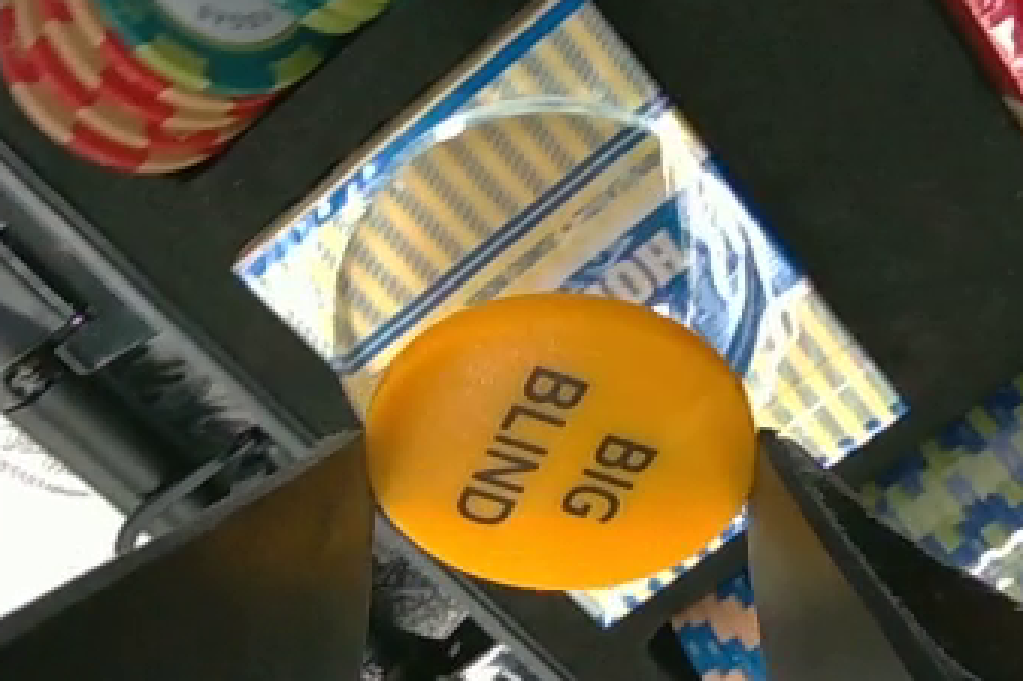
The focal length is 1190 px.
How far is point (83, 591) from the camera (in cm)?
8.9
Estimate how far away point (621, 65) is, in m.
0.169
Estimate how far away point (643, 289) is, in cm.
18.1
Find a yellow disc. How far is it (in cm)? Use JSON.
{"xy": [561, 437], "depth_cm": 14.3}
